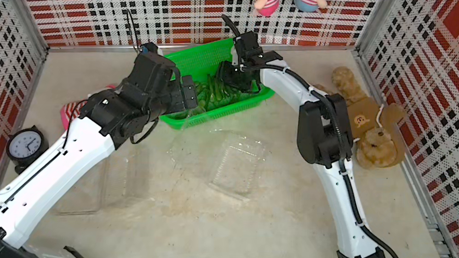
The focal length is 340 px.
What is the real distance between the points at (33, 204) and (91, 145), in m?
0.101
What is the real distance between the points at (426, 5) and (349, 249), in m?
0.710
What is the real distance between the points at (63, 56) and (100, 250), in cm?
71.9
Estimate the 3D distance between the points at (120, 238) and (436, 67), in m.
0.944
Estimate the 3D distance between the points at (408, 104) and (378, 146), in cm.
24.3
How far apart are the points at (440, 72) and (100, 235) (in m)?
0.983
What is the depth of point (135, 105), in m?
0.551
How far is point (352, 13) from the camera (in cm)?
117.5
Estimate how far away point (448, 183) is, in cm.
87.5
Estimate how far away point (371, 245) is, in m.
0.662
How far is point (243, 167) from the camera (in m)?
0.948
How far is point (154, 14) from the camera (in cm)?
119.4
